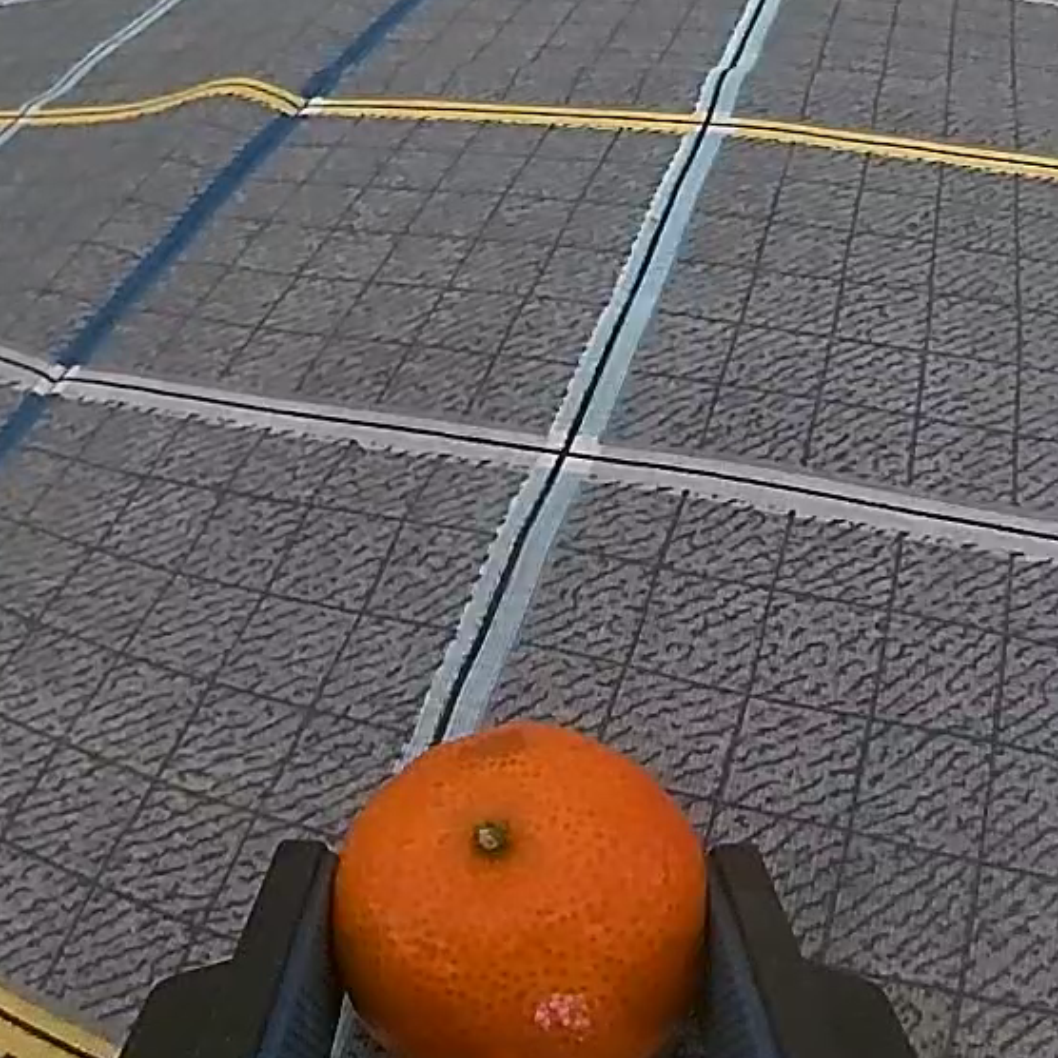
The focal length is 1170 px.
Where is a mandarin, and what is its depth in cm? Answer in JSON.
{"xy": [516, 910], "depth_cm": 10.3}
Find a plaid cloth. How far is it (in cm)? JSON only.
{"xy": [887, 351], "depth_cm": 18.9}
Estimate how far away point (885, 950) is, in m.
0.123
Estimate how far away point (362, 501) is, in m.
0.181
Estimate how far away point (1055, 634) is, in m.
0.147
